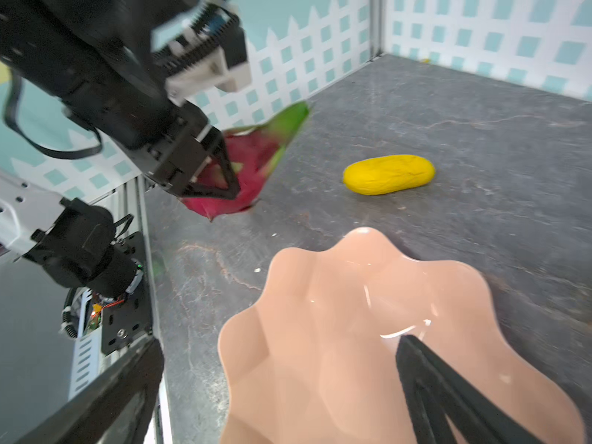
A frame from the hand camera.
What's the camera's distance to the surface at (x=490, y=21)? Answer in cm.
48.7

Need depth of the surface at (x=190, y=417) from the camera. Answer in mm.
267

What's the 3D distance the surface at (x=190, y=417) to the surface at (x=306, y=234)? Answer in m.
0.248

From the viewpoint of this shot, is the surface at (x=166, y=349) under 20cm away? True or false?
False.

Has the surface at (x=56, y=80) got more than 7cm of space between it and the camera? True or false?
True.

